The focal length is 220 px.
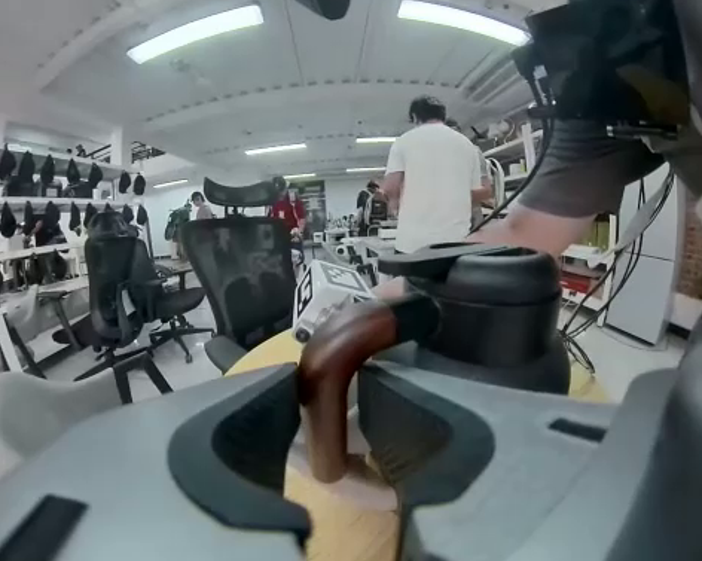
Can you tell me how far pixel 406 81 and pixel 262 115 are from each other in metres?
2.23

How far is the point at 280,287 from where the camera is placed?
3.425 feet

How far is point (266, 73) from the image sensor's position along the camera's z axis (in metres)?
1.86

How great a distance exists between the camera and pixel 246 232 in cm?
94.9

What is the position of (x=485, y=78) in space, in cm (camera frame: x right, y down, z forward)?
(184.9, -255.3, 203.2)

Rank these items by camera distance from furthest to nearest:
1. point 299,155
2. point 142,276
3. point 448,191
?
point 299,155 > point 142,276 > point 448,191

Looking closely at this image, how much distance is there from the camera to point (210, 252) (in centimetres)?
80.4

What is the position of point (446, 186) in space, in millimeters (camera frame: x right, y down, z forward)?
(499, -467, 1050)

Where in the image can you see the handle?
(329, 387)

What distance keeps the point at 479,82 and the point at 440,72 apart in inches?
22.45

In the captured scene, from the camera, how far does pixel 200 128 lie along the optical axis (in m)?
2.65

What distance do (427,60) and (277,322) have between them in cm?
326.1

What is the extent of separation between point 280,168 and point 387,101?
2.78 metres

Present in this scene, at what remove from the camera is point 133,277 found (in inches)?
47.36

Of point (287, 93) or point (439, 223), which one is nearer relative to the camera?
point (439, 223)

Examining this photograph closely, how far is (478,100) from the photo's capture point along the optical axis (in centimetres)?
248.1

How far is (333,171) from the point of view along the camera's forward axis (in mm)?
4665
